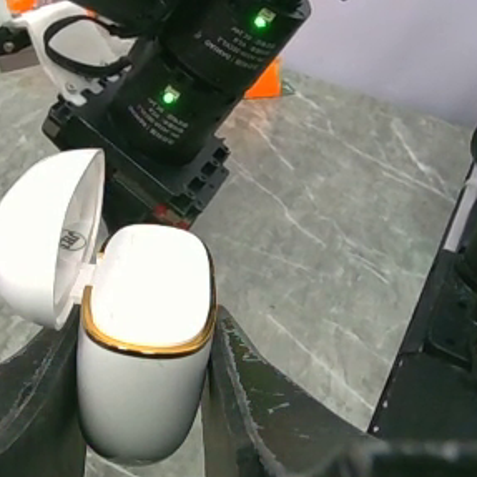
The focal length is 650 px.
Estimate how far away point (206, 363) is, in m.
0.113
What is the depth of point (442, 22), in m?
0.676
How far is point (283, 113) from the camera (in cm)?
65.7
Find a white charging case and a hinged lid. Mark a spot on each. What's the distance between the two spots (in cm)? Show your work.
White charging case: at (148, 295), depth ≈ 11.2 cm
Hinged lid: at (44, 223), depth ≈ 10.5 cm
Difference across the image ≈ 2.1 cm
Depth difference = 11.2 - 10.5 = 0.7 cm
Total distance = √(difference across the image² + depth difference²) = √(2.1² + 0.7²) = 2.2 cm
